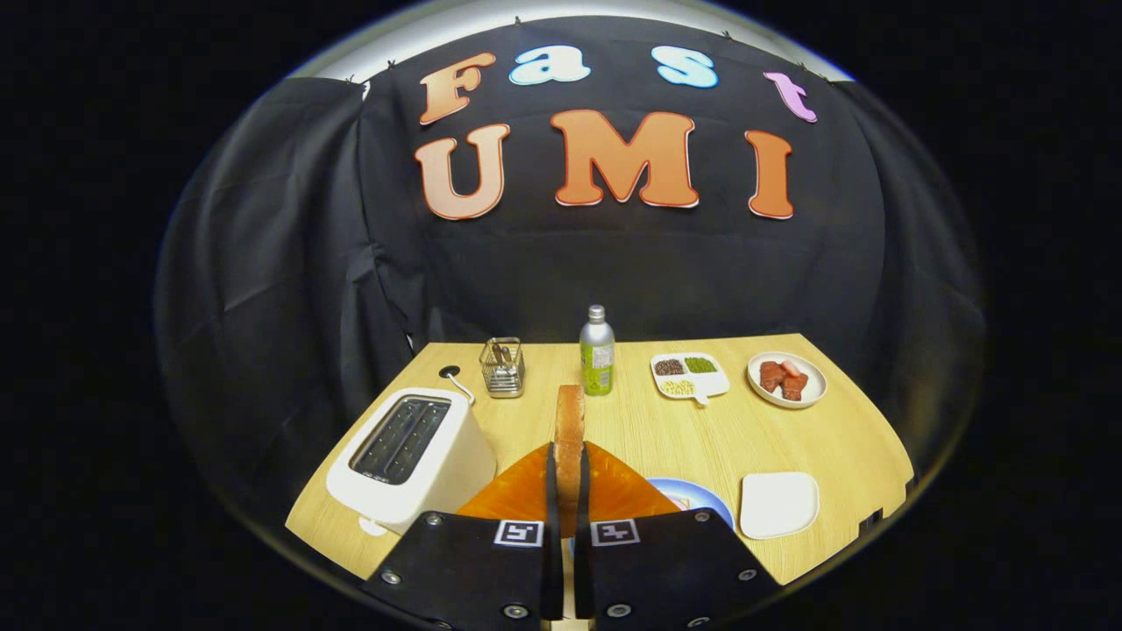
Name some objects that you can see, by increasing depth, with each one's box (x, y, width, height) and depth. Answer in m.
white toaster: [327, 387, 170, 148]; 0.228 m
blue plate: [647, 478, 88, 53]; 0.278 m
green silver bottle: [579, 305, 35, 90]; 0.493 m
white divided plate: [650, 352, 80, 53]; 0.529 m
orange letter: [551, 110, 148, 98]; 0.535 m
metal wire basket: [479, 337, 47, 61]; 0.540 m
orange letter: [745, 131, 48, 88]; 0.554 m
orange letter: [415, 124, 95, 96]; 0.631 m

